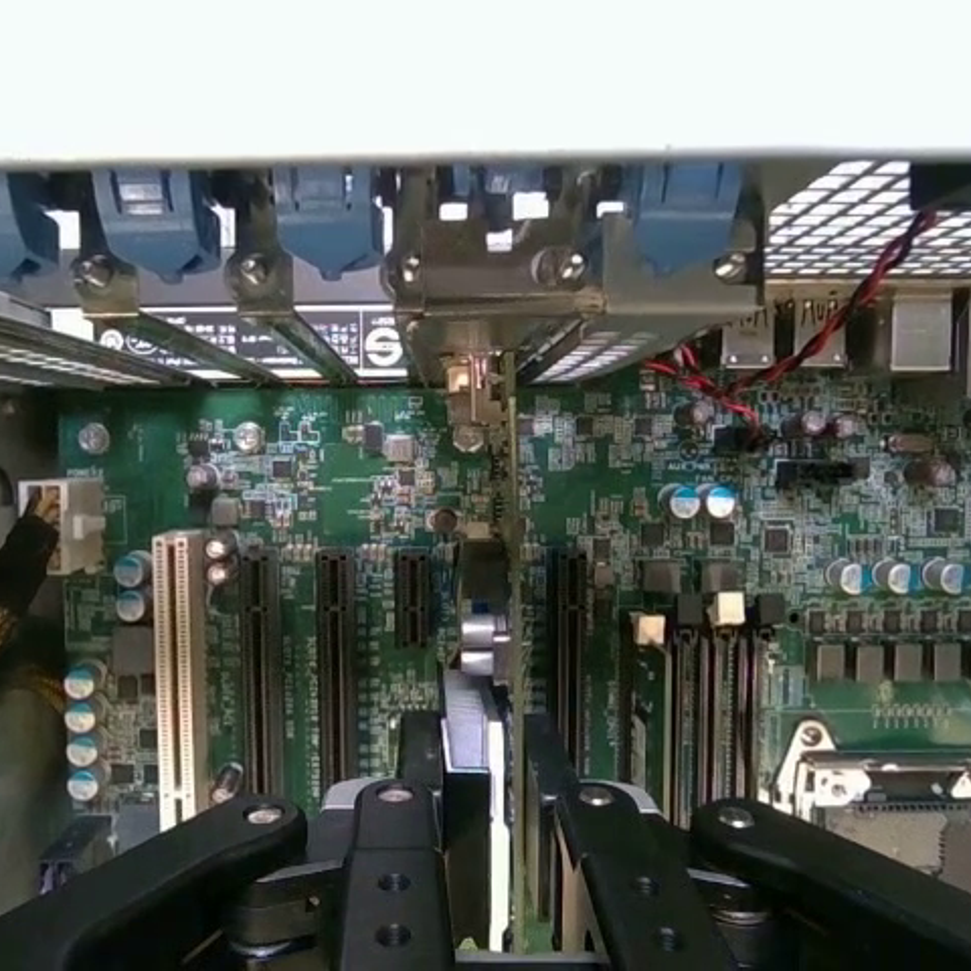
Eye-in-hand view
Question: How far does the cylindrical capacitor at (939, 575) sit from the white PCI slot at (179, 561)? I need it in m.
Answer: Roughly 0.20 m

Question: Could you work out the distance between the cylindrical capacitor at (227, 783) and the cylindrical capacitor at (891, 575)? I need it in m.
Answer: Roughly 0.18 m

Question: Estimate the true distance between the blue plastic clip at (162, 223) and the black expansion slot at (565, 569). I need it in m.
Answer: Roughly 0.15 m

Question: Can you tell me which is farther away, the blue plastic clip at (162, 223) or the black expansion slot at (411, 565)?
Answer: The black expansion slot

